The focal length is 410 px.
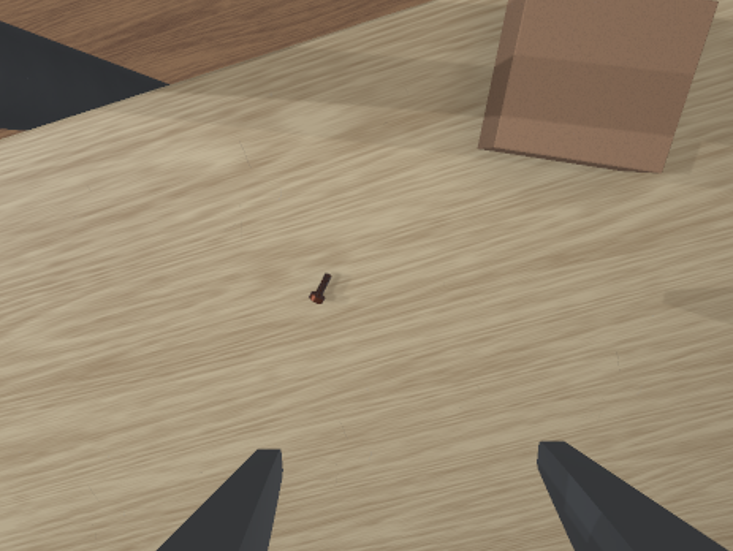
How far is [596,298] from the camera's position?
12.35 inches

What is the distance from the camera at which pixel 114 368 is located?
33.2 centimetres

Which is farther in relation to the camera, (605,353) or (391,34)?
(605,353)

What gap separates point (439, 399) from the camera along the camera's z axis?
33.8cm

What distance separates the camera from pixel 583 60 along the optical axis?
23.2 centimetres

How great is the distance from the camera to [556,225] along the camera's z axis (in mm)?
299

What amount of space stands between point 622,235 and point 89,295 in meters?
0.402

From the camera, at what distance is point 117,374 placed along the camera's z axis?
33.3 centimetres

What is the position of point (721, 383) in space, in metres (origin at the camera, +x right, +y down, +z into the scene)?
(0.292, 0.090, 0.333)

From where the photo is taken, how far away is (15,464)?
35.7 centimetres

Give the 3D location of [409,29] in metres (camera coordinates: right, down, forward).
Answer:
(0.028, -0.158, 0.265)

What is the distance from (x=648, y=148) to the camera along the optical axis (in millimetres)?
245

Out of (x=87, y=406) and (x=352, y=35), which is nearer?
(x=352, y=35)

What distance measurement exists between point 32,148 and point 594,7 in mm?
365

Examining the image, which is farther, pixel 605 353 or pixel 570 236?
pixel 605 353

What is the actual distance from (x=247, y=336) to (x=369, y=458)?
5.90 inches

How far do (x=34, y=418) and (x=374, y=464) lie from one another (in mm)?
288
